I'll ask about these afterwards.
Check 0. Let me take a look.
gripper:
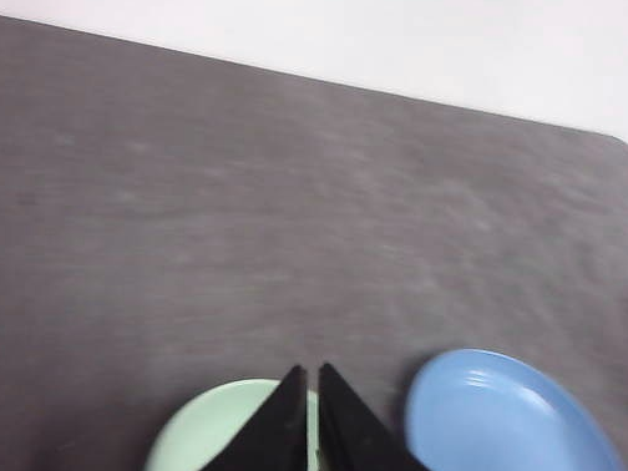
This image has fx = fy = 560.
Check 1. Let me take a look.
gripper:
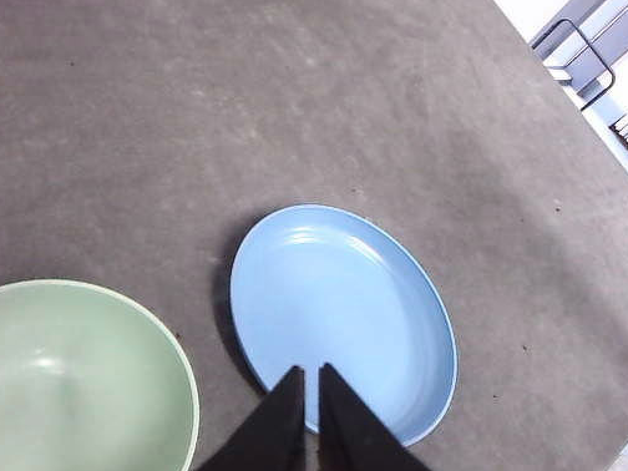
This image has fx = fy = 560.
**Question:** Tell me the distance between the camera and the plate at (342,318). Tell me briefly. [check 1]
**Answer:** Approximately 44.8 centimeters.

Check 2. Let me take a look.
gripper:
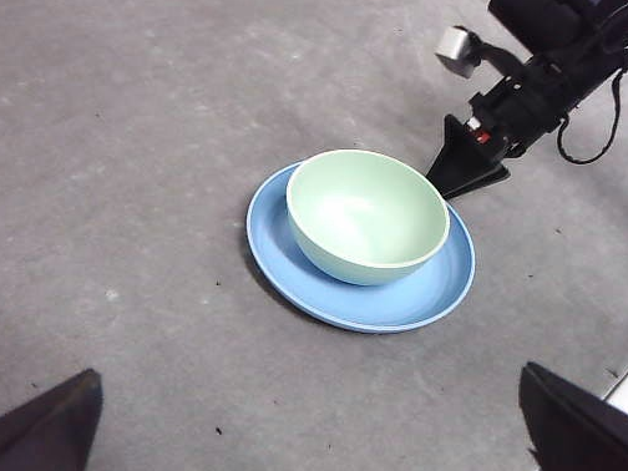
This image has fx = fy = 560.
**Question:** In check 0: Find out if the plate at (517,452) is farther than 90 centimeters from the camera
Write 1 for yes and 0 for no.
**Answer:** 0

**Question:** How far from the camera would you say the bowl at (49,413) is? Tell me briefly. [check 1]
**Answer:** About 31.1 centimeters.

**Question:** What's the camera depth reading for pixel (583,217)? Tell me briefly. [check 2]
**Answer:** The depth is 59.4 centimeters.

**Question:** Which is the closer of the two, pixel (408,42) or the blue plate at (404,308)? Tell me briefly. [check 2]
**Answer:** It's the blue plate at (404,308).

